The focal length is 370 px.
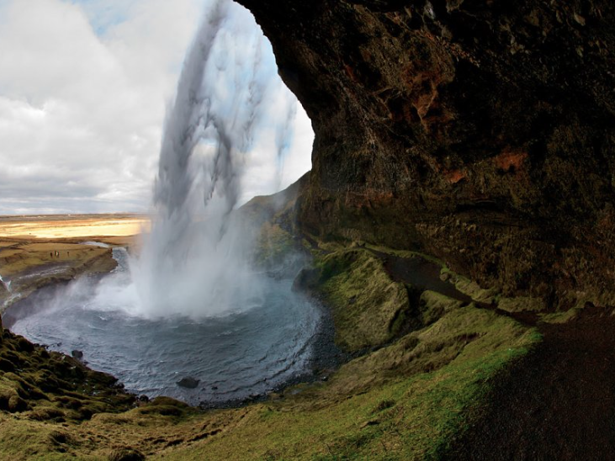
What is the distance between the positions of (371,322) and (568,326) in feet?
28.6

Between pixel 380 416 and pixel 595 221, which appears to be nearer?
pixel 380 416

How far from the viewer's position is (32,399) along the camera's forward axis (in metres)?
11.6

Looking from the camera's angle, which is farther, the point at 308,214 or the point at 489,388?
the point at 308,214

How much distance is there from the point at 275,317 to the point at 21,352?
11.9 meters

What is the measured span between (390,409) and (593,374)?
14.7ft

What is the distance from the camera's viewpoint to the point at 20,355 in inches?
564

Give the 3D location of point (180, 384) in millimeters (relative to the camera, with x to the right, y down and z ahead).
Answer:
(-5112, 6216, 15031)

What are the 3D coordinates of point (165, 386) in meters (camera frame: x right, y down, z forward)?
(-5.72, 6.28, 15.04)

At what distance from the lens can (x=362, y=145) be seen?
2626cm

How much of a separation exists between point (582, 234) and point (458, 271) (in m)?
7.42

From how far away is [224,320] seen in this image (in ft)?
71.6

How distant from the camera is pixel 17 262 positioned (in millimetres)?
40264

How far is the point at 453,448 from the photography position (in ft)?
21.4

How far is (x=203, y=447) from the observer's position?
943cm

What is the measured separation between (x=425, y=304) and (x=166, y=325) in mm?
14201

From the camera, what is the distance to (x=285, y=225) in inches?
1652

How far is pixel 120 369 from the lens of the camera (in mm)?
16572

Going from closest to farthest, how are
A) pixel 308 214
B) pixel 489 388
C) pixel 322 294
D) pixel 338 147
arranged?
pixel 489 388
pixel 322 294
pixel 338 147
pixel 308 214

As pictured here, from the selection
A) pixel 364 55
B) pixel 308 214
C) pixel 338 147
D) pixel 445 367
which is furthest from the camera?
pixel 308 214

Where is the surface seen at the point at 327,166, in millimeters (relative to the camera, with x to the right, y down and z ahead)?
(1737, -5516, 31843)

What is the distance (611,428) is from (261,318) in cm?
1765

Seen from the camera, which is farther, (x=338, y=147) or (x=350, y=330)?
(x=338, y=147)
